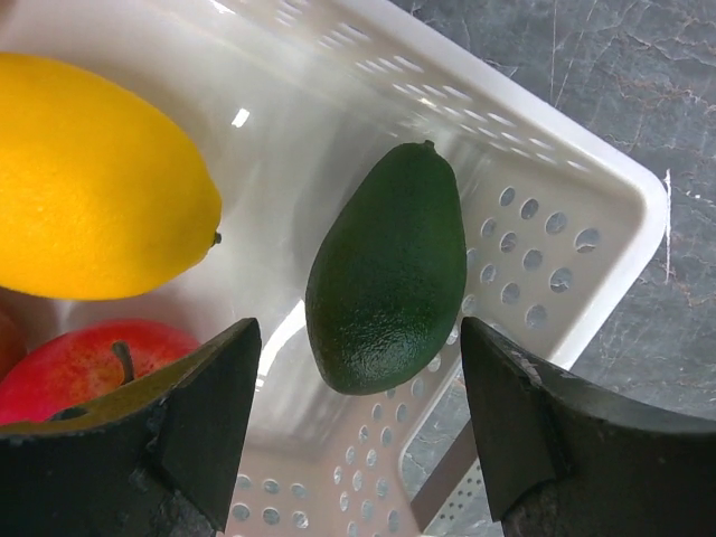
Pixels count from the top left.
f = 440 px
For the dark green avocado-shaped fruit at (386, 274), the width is 2.2in.
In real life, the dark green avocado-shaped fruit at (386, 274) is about 3.4in long.
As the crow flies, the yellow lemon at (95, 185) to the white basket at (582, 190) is 5.6in.
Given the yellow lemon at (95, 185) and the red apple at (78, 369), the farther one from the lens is the red apple.
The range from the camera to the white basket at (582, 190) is 5.5in.
